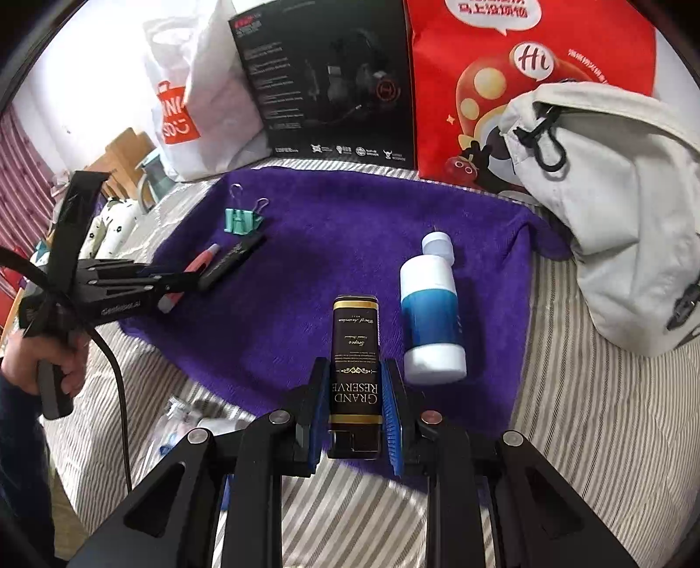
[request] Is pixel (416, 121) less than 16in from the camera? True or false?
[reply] True
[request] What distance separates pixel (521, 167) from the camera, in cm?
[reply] 15.4cm.
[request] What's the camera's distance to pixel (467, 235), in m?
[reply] Close to 0.206m.
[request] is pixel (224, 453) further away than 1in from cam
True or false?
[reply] True
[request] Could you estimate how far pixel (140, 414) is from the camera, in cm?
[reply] About 17.4cm.
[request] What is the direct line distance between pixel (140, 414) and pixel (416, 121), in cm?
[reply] My estimate is 39.5cm.
